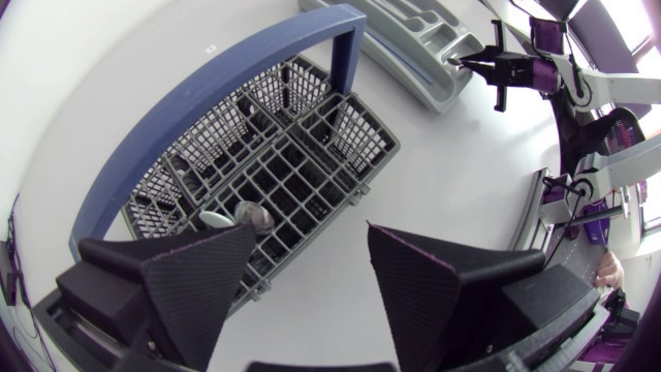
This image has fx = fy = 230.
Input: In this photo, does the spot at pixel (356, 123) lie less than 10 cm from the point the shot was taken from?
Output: no
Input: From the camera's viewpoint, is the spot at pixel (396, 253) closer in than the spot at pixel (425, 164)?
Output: yes
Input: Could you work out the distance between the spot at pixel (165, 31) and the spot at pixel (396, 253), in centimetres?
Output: 55.2 cm
